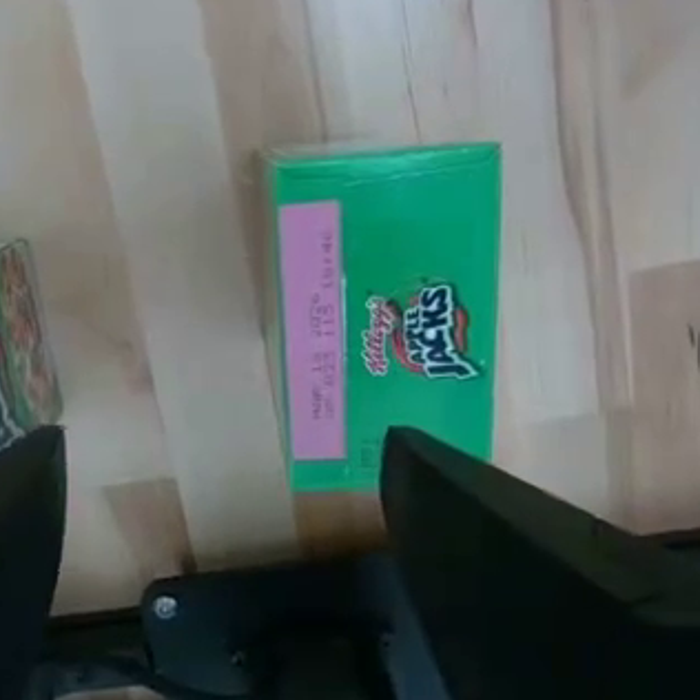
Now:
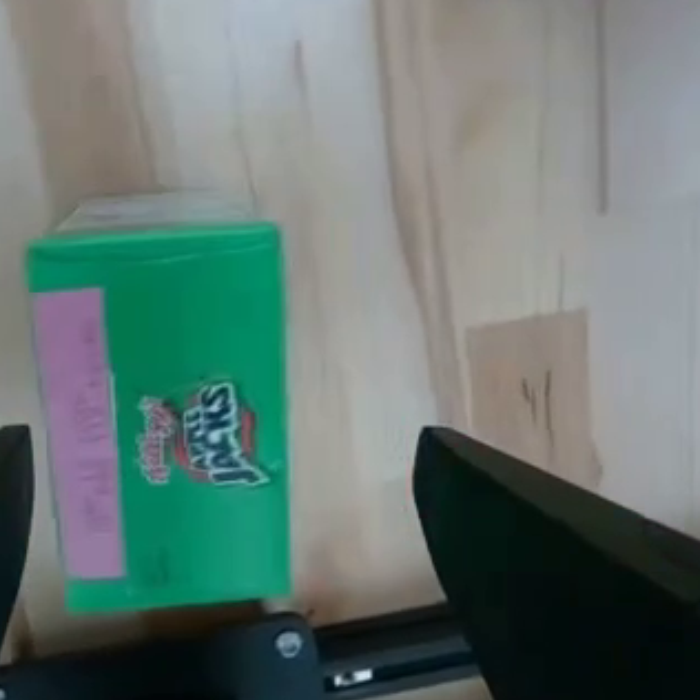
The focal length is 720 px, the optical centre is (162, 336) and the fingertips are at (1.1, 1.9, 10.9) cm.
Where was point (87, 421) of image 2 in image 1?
[320, 318]
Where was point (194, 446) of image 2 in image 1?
[412, 341]
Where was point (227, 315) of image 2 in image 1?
[448, 225]
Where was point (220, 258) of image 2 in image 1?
[445, 174]
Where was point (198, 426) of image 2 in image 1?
[417, 323]
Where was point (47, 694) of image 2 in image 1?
[210, 606]
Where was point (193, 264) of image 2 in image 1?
[420, 180]
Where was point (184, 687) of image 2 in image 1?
[338, 605]
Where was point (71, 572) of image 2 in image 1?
[296, 455]
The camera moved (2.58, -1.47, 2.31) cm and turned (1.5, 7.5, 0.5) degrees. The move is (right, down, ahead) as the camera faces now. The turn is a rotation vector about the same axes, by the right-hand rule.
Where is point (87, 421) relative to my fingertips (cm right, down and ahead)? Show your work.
Match in image 1: (320, 318)
Lens distortion: small
With the camera's turn undone = (320, 318) rotated by (-1.5, -7.5, -0.5) degrees = (223, 336)
Disparity in x = 223 − 87 = 136 px
Pixels from centre = 223 − 162 = 61 px
Depth = (focal length × move right − pixels from centre × move ahead) ÷ disparity = (720 × 2.58 − 61 × 2.31) ÷ 136 = (1857.6 − 140.91) ÷ 136 = 1716.69 ÷ 136 = 12.6 cm
Right of the camera = (x − centre x) × depth ÷ focal length = (87 − 162) × 12.6 ÷ 720 = -1.3 cm
Down from the camera = (y − centre y) × depth ÷ focal length = (421 − 336) × 12.6 ÷ 720 = 1.5 cm
From the fingertips = (right, down, depth) − fingertips = (-1.3, 1.5, 12.6) − (1.1, 1.9, 10.9) = (-2.4, -0.4, 1.7) cm
Is that point where the fingertips would close? no
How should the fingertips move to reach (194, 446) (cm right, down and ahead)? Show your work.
Match in image 1: (412, 341)
Lens distortion: small
With the camera's turn undone = (412, 341) rotated by (-1.5, -7.5, -0.5) degrees = (311, 358)
Disparity in x = 311 − 194 = 117 px
Pixels from centre = 311 − 162 = 149 px
Depth = (focal length × move right − pixels from centre × move ahead) ÷ disparity = (720 × 2.58 − 149 × 2.31) ÷ 117 = (1857.6 − 344.19) ÷ 117 = 1513.41 ÷ 117 = 12.9 cm
Right of the camera = (x − centre x) × depth ÷ focal length = (194 − 162) × 12.9 ÷ 720 = 0.6 cm
Down from the camera = (y − centre y) × depth ÷ focal length = (446 − 336) × 12.9 ÷ 720 = 2.0 cm
From the fingertips = (right, down, depth) − fingertips = (0.6, 2.0, 12.9) − (1.1, 1.9, 10.9) = (-0.5, 0.1, 2.0) cm
Is that point where the fingertips would close? no
